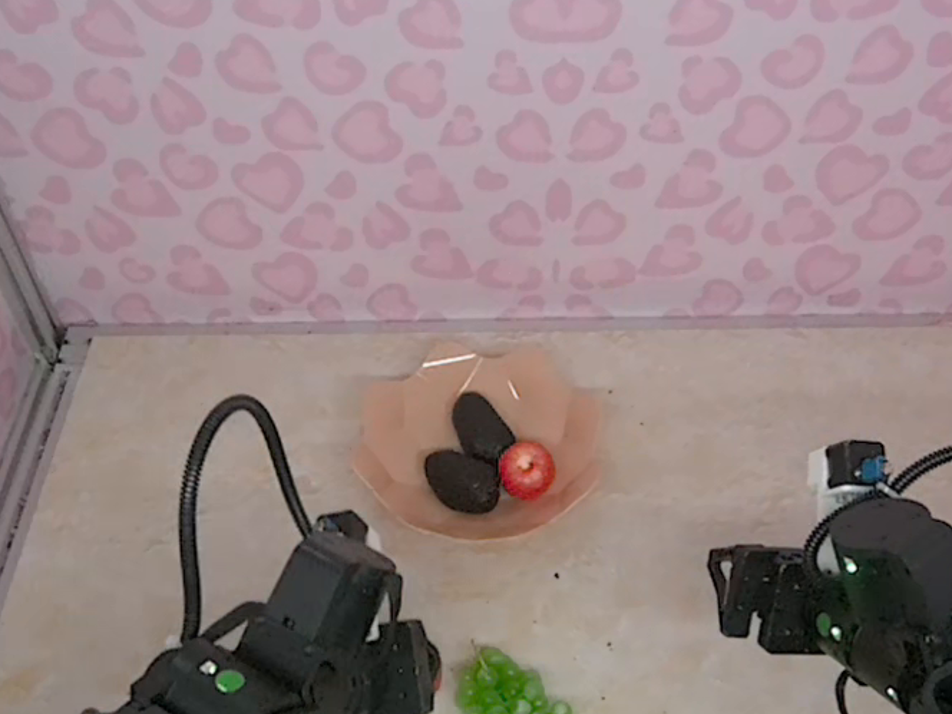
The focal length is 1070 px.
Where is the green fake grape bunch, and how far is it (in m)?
(501, 700), 0.907 m
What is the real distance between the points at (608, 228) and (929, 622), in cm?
67.3
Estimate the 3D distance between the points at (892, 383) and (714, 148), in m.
0.34
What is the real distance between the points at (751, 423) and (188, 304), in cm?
65.4
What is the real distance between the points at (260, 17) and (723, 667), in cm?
72.7
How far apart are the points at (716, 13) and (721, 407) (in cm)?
40.3
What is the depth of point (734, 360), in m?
1.21
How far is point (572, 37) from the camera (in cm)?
100.2
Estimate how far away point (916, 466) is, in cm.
68.4
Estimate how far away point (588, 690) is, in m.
0.95
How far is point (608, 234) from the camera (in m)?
1.17
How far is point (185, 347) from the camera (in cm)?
122.6
